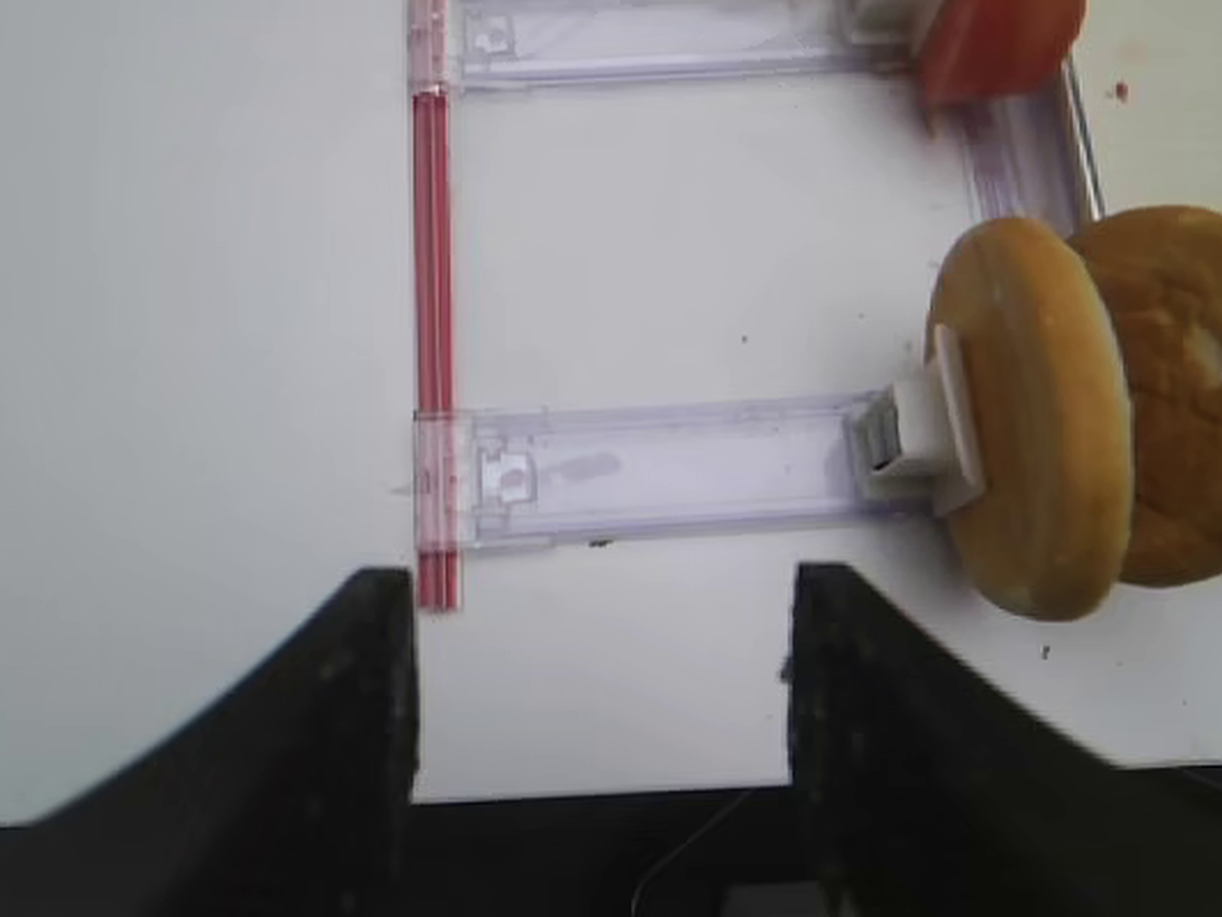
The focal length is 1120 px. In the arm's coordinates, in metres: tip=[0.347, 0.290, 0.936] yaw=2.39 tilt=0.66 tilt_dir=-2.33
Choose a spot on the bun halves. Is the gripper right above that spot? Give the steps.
Bun halves: pixel (1032, 417)
Spot straight below the gripper: (594, 687)
Error right in the image ≈ 0.089 m
Error up in the image ≈ 0.051 m
Image right, in the arm's axes = (cos(yaw), sin(yaw)) = (cos(2.39), sin(2.39)) = (-0.731, 0.683)
Image up, in the arm's axes = (-sin(yaw), cos(yaw)) = (-0.683, -0.731)
Move = error right × image right + error up × image up = 0.089 × (-0.731, 0.683) + 0.051 × (-0.683, -0.731) = (-0.100, 0.024) m
Target = tip + move = (0.347, 0.290) + (-0.100, 0.024) = (0.247, 0.314) m
Distance to move = √((-0.100)² + 0.024²) = 0.103 m
Lined up (within 0.02 m)? 0.103 ≥ 0.02, so no
